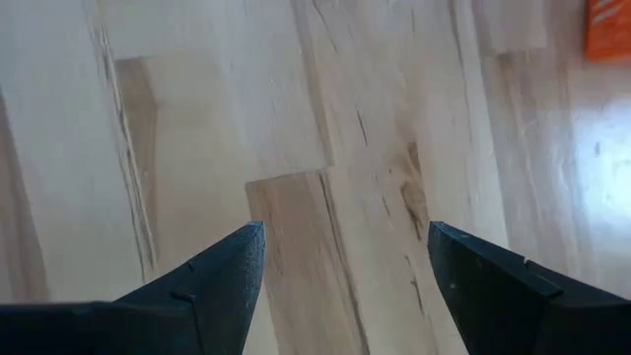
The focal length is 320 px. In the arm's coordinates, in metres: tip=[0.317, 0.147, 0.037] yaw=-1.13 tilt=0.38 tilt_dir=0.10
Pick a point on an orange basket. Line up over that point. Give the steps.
Orange basket: at (607, 48)
Spot straight below the gripper: (327, 217)
Offset right in the picture ≈ 0.146 m
Offset up in the picture ≈ 0.087 m
Picture right, in the arm's axes = (cos(yaw), sin(yaw)) = (cos(-1.13), sin(-1.13)) = (0.427, -0.904)
Picture up, in the arm's axes = (-sin(yaw), cos(yaw)) = (0.904, 0.427)
Move = offset right · picture right + offset up · picture up = 0.146 · (0.427, -0.904) + 0.087 · (0.904, 0.427) = (0.141, -0.095) m
Goal = tip + move = (0.317, 0.147) + (0.141, -0.095) = (0.458, 0.052) m
Length of the move = √(0.141² + (-0.095)²) = 0.170 m
Lined up to begin with (within 0.02 m)? 0.170 ≥ 0.02, so no
